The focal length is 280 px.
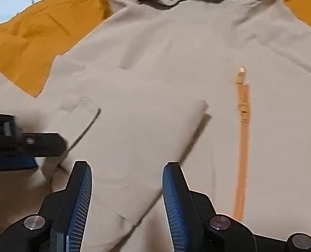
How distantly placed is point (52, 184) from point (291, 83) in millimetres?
233

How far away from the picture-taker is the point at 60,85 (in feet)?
0.918

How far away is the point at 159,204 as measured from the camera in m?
0.212

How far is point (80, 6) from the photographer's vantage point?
344 millimetres

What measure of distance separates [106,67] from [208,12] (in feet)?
0.417

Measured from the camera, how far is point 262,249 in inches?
3.03

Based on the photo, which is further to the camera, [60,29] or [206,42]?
[60,29]

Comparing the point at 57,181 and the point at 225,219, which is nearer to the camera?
the point at 225,219

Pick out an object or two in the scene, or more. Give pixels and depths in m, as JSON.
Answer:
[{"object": "orange zip", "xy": [244, 143], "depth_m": 0.223}]

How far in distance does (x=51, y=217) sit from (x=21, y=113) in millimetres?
218

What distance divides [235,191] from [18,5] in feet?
1.431

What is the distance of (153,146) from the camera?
0.234 metres

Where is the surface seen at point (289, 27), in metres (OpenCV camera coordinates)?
(0.145, -0.100, 0.263)

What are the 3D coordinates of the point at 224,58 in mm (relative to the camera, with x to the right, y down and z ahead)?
(68, -64, 263)

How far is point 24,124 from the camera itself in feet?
0.865

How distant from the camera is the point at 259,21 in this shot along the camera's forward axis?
0.271m

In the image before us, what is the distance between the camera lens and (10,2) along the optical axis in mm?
422
